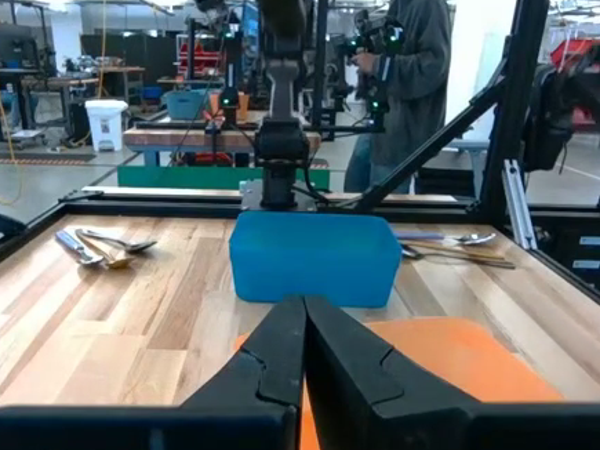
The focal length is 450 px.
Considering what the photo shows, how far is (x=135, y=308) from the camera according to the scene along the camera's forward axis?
0.469m

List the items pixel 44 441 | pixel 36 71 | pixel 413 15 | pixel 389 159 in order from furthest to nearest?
pixel 36 71 → pixel 389 159 → pixel 413 15 → pixel 44 441

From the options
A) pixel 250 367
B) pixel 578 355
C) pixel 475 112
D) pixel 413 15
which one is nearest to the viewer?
pixel 250 367

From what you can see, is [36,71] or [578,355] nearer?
[578,355]

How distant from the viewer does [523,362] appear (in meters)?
0.423

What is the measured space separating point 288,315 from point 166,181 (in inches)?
69.28

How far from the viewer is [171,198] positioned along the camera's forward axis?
80.9cm

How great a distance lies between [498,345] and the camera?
44.2 cm

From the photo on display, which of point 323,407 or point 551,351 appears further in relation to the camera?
point 551,351

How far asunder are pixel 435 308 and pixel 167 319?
293 mm

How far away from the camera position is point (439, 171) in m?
2.351

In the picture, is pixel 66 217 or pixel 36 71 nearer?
pixel 66 217

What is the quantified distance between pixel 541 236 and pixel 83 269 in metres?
0.738

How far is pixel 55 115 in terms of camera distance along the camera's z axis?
525.3 cm

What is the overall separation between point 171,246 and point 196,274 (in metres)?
0.106

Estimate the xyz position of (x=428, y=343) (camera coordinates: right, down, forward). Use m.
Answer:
(0.122, 0.114, 0.438)

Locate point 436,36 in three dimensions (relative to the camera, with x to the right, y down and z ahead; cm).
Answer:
(49.6, -69.0, 169.7)

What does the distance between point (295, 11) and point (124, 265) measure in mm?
398

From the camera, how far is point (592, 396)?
38.2 centimetres

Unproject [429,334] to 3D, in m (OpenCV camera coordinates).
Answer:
(0.127, 0.109, 0.451)

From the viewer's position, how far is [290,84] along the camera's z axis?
0.714 metres

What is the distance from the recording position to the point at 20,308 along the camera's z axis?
0.453m

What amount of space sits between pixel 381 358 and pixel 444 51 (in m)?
1.850
